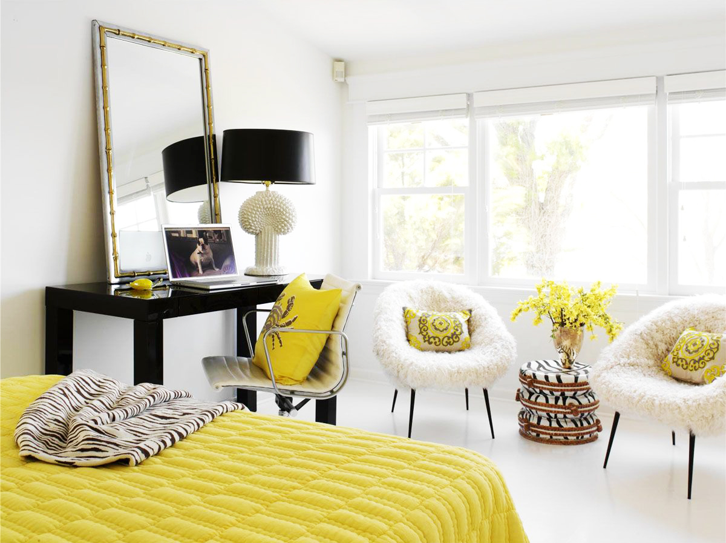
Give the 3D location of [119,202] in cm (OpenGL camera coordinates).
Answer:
(-120, 34, -307)

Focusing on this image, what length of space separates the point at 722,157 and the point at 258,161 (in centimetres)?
267

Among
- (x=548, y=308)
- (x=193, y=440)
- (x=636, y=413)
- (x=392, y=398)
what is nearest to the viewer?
(x=193, y=440)

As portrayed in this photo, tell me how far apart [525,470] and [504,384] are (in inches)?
49.9

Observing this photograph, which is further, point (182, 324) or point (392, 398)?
point (392, 398)

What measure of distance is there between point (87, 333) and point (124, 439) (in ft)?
5.97

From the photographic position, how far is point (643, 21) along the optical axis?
3631 mm

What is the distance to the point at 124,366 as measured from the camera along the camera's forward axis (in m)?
3.20

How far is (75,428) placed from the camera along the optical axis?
1.41 m

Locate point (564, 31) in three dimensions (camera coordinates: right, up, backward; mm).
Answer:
(1233, 1473, -3832)

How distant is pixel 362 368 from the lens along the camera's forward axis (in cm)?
473

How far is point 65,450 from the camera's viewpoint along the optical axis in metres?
1.37

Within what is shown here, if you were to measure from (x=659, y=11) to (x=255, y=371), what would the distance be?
295cm

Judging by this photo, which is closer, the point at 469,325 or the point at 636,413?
the point at 636,413

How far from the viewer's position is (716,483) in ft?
9.30

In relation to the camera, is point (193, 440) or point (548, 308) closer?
point (193, 440)

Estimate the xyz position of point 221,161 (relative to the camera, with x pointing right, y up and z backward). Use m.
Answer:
(-0.83, 0.64, -3.65)

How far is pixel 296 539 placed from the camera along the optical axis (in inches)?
39.2

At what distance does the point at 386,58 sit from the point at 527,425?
273 cm

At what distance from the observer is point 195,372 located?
11.9 ft

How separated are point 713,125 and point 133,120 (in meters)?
3.25

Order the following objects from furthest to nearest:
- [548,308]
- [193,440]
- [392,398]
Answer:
[392,398]
[548,308]
[193,440]

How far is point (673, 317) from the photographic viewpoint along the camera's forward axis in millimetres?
3203
